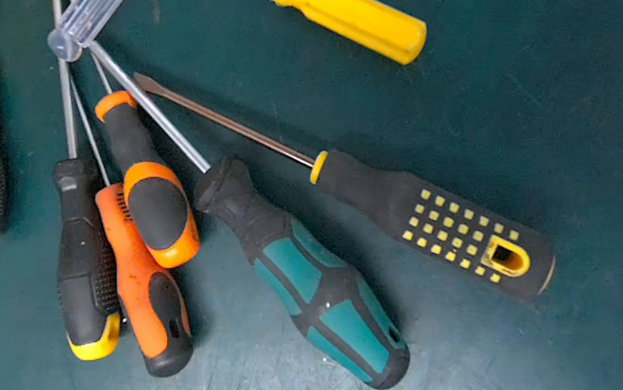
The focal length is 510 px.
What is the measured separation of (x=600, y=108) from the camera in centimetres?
22.7

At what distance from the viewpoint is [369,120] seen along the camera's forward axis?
9.23 inches

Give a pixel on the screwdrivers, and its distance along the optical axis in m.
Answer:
(154, 211), 0.220 m

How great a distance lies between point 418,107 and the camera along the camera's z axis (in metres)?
0.23

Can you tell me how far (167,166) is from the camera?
0.761 feet

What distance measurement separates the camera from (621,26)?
0.744 ft

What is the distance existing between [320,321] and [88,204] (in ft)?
0.40

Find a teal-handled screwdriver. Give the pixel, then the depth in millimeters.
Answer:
(319, 275), 207 millimeters

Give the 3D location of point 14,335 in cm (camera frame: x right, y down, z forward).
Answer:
(-15.6, 6.9, 24.9)

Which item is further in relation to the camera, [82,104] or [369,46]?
[82,104]

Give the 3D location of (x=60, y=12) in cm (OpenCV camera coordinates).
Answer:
(-13.1, -8.9, 24.4)

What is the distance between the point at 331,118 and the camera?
236 millimetres

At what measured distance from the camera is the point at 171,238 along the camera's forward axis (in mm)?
220

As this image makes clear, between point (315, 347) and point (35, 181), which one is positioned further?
point (35, 181)

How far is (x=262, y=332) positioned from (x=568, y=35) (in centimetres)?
17.6

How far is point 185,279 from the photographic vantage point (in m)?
0.24

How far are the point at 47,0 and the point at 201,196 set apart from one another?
138mm

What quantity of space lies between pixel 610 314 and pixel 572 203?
0.04 metres
